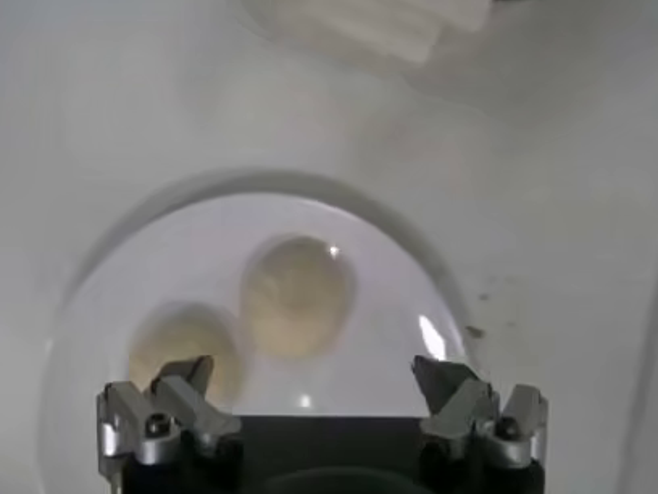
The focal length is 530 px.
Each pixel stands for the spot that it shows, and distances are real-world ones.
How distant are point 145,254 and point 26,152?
0.377 feet

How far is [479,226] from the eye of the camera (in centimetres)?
41.5

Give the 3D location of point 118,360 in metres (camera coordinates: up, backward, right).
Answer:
(-0.079, -0.357, -0.147)

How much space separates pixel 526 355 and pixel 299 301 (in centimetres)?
18.2

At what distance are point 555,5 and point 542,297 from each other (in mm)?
235

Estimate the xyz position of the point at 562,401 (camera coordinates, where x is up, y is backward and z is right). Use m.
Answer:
(-0.119, -0.422, 0.179)

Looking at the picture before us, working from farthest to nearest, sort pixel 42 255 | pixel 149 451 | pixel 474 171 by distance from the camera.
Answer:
1. pixel 474 171
2. pixel 42 255
3. pixel 149 451

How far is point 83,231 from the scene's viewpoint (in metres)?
0.363

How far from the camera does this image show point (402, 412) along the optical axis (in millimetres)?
394

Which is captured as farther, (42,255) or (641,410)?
(641,410)

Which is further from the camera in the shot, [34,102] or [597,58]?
[597,58]

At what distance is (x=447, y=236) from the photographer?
41.0 cm

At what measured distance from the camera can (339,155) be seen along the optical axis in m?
0.398

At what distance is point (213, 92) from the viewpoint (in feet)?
1.259

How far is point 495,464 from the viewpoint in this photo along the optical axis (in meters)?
0.151

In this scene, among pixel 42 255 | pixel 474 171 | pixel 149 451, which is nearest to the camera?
pixel 149 451

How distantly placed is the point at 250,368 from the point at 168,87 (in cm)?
21.3

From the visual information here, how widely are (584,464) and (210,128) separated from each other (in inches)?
15.11

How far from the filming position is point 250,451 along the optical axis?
0.149 m

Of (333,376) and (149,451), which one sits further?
(333,376)

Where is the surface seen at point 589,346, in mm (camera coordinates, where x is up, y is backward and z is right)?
(-77, -428, 202)

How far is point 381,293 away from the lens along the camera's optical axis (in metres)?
0.391

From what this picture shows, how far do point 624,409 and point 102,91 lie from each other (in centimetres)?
46.7
